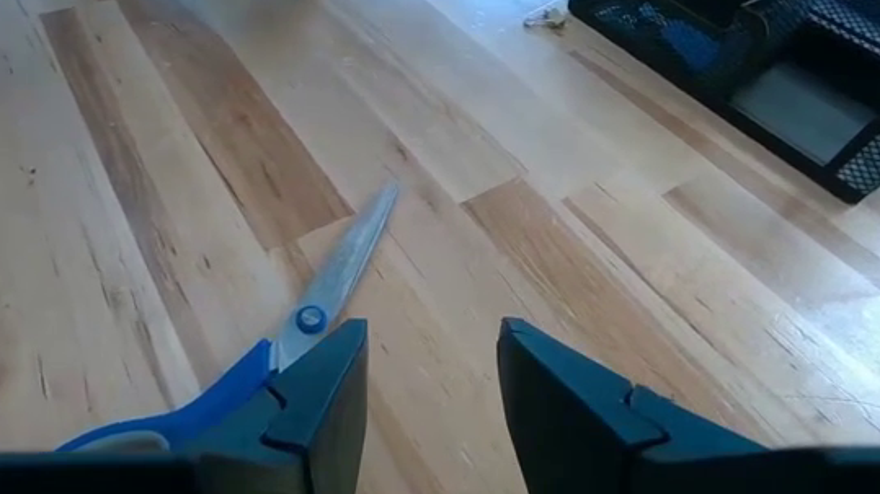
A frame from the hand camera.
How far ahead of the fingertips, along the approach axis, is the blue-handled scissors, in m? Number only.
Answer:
0.043
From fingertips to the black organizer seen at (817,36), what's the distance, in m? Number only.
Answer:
0.366
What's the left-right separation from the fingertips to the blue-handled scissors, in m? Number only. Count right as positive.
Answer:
-0.084
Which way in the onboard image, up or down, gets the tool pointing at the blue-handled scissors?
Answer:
down
